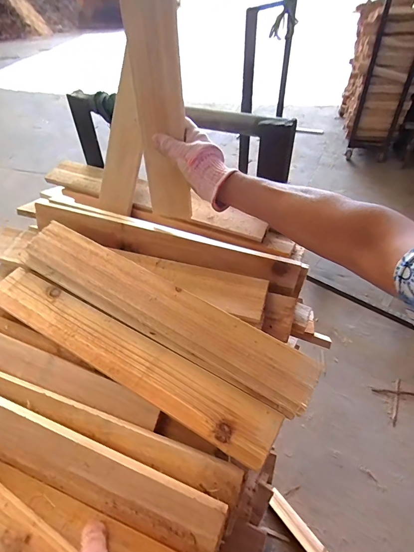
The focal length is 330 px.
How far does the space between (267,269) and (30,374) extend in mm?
399

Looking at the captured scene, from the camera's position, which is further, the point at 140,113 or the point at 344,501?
the point at 344,501

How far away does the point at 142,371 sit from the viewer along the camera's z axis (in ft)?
1.48

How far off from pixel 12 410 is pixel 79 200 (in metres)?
0.42

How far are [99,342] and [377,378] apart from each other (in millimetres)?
1832

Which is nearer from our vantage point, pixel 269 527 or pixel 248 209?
pixel 248 209

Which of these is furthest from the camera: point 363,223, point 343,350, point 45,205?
point 343,350

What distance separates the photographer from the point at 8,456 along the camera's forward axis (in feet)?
1.43

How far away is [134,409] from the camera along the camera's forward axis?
1.455 feet

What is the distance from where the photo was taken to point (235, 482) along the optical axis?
1.252 feet

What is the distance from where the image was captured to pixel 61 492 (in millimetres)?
416

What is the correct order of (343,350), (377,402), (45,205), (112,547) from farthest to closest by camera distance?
1. (343,350)
2. (377,402)
3. (45,205)
4. (112,547)

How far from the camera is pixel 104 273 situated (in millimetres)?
516

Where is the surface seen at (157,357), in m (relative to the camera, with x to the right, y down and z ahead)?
(-0.069, 0.114, 0.460)

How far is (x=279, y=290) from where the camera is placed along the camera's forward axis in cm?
56.7

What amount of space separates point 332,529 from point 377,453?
40.6 centimetres

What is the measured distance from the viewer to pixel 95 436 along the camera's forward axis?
42.8 cm

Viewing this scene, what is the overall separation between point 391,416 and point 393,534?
50.6 centimetres

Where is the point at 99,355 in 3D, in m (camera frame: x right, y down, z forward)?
(-0.153, 0.113, 0.465)

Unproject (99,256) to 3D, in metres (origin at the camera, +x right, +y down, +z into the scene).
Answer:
(-0.176, -0.032, 0.532)

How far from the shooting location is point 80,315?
0.51m

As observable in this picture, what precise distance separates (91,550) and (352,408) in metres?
1.72

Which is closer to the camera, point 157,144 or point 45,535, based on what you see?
point 45,535
